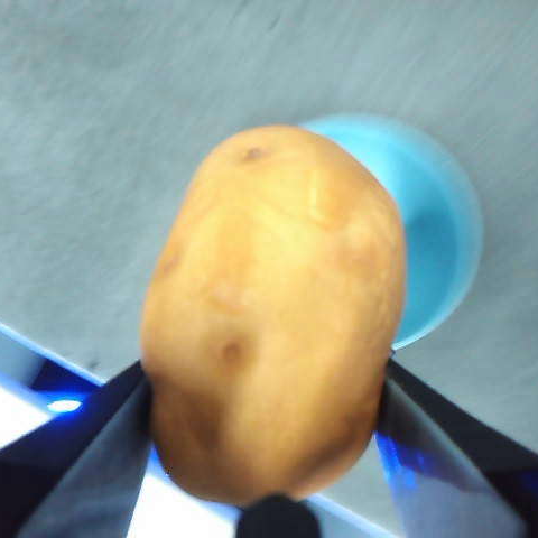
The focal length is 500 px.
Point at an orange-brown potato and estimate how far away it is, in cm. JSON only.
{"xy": [272, 307], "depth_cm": 9.3}
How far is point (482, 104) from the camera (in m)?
0.308
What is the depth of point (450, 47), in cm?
31.7
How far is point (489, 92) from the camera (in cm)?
30.9
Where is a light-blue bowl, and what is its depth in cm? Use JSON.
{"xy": [430, 241], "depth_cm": 26.4}
